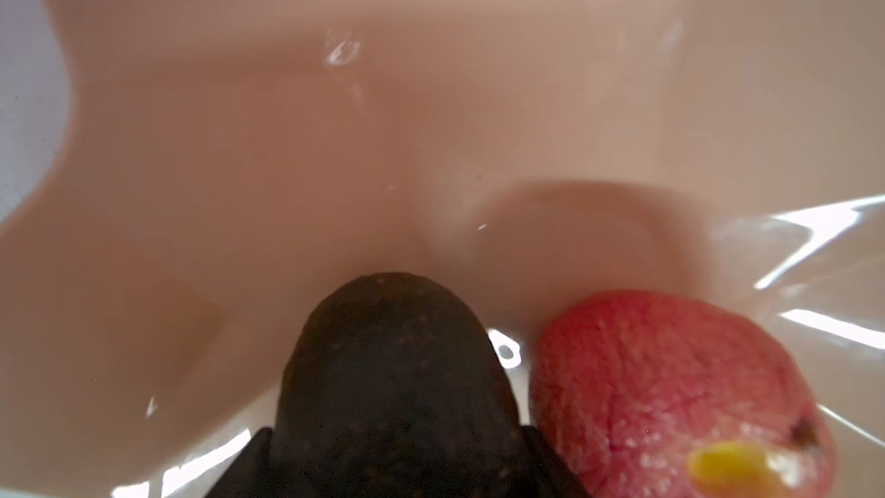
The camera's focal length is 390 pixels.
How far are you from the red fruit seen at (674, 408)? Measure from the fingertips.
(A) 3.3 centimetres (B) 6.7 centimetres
B
